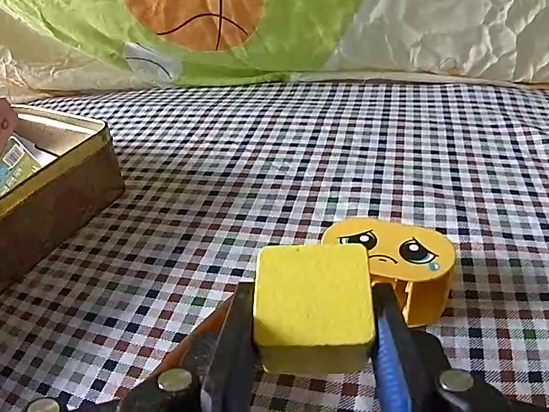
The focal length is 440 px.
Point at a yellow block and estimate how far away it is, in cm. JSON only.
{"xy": [311, 291], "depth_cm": 10.6}
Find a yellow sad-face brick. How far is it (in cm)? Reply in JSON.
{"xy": [411, 258], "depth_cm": 18.9}
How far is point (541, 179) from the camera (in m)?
0.288
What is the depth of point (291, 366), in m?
0.106
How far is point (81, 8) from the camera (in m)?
0.408
